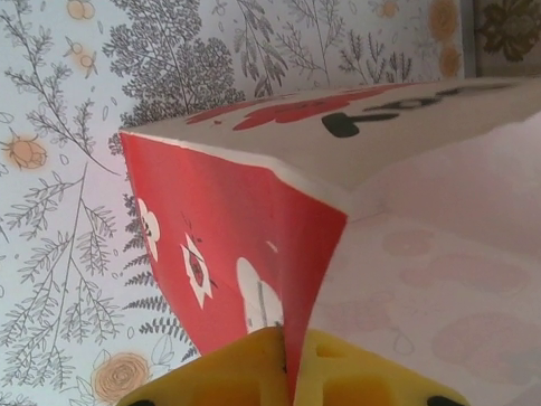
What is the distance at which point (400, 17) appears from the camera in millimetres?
374

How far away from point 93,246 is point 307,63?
0.210m

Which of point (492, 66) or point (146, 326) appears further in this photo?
point (492, 66)

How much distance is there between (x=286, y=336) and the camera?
81 millimetres

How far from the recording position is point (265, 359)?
0.253 feet

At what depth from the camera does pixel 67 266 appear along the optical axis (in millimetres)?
294

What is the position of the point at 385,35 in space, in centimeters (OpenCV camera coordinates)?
(10.0, -14.6, 37.1)

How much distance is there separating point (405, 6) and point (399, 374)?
1.235 feet

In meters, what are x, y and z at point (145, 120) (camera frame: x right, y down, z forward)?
(-0.085, -0.056, 0.296)

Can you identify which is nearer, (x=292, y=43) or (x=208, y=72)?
(x=208, y=72)

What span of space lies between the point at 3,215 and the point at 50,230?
0.092 feet

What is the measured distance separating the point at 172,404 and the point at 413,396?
0.035m

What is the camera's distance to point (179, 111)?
30.5 centimetres

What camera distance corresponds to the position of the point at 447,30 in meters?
0.402

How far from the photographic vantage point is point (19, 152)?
0.267 metres

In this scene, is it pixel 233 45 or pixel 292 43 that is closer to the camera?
pixel 233 45

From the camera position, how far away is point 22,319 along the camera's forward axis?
289 millimetres
